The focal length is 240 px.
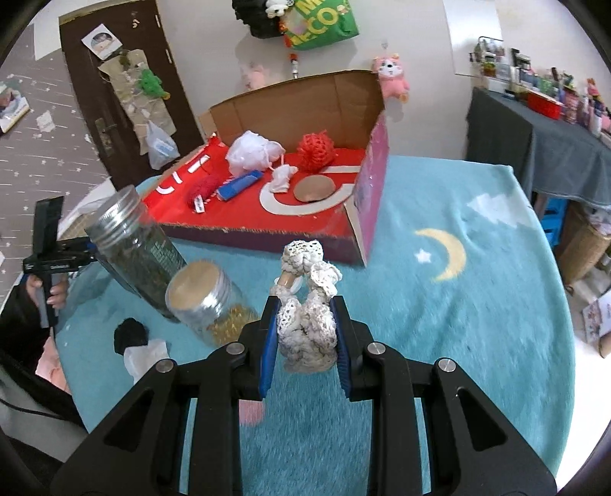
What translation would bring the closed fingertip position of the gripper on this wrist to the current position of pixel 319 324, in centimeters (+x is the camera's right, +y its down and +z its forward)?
(0.5, -0.2, -3.4)

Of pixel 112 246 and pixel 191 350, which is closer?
pixel 112 246

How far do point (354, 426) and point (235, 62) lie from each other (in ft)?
5.371

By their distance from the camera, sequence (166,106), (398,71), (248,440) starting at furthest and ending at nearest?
(166,106)
(398,71)
(248,440)

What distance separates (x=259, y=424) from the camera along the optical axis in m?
0.120

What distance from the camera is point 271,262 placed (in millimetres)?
232

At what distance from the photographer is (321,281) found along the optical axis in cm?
12.2

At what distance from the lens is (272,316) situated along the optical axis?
0.328 ft

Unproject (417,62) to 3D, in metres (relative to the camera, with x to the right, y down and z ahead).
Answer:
(0.542, -0.864, 0.775)

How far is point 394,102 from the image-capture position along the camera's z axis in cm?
98.1

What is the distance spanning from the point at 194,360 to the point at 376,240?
7.84 inches

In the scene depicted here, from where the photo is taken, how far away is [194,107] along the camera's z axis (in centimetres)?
144.8

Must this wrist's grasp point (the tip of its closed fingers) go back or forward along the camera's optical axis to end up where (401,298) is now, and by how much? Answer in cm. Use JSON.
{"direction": "forward", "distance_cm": 3.9}

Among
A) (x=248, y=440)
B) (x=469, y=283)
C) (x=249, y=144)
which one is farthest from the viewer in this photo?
(x=249, y=144)

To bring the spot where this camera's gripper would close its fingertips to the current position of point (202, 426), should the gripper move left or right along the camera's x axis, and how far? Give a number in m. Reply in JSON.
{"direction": "left", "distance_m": 0.027}

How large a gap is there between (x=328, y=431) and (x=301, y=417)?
20mm

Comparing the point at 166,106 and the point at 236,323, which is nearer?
the point at 236,323

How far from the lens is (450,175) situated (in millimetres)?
274

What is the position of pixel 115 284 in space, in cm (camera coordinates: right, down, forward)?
(-29.0, 6.3, 27.4)

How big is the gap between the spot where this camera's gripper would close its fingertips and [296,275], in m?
0.021

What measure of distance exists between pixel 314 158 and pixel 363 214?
17.5 centimetres

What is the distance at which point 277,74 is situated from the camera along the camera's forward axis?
3.581 ft

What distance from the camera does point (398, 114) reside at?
1018 mm

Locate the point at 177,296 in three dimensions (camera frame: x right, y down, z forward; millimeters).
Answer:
(-71, 30, 117)

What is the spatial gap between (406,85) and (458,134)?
0.376m

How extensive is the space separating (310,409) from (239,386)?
88 millimetres

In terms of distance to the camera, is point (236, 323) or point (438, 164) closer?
point (236, 323)
